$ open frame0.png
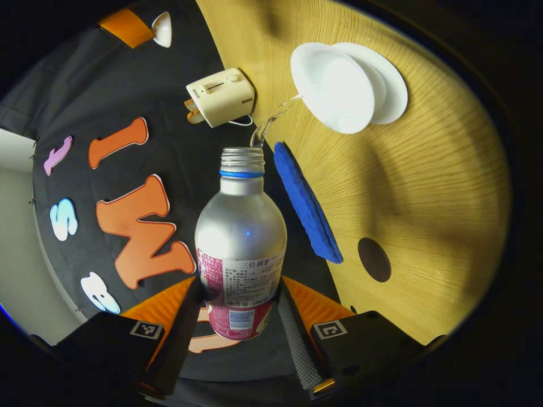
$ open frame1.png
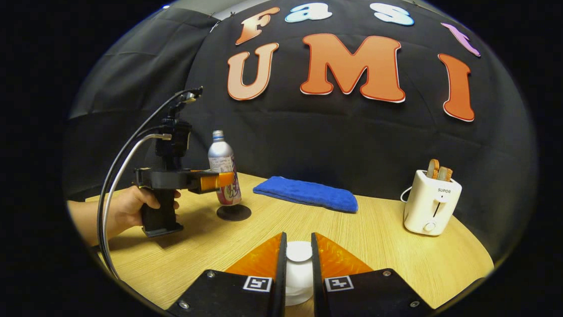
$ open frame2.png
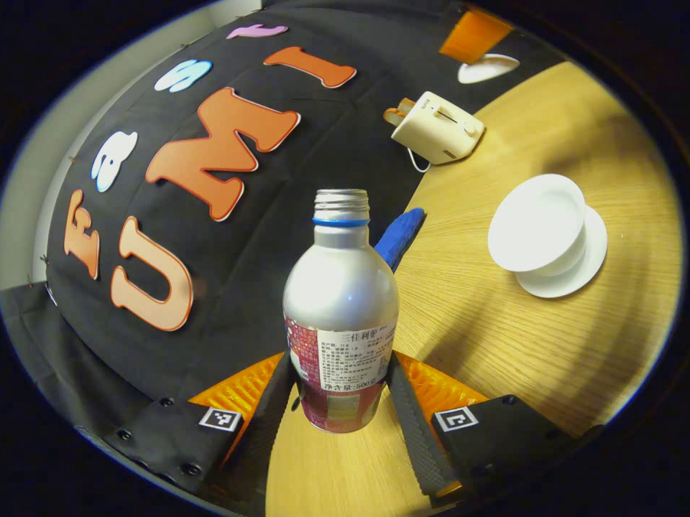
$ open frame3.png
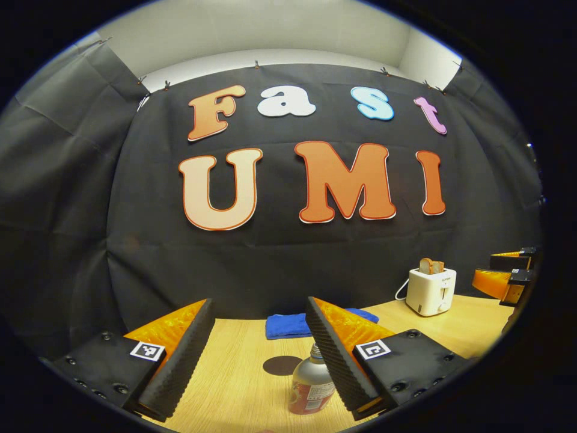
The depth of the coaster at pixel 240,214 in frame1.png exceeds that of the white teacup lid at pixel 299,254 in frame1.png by 32.9 centimeters.
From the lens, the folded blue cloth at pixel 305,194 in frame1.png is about 55.5 centimeters away.
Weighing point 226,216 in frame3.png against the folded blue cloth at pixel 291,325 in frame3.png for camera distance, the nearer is the folded blue cloth at pixel 291,325 in frame3.png.
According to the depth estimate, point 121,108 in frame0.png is 40.8 centimeters from the camera.
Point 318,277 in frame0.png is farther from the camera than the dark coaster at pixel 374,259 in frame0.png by 25.7 centimeters.
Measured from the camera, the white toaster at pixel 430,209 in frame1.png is 24.3 centimeters away.
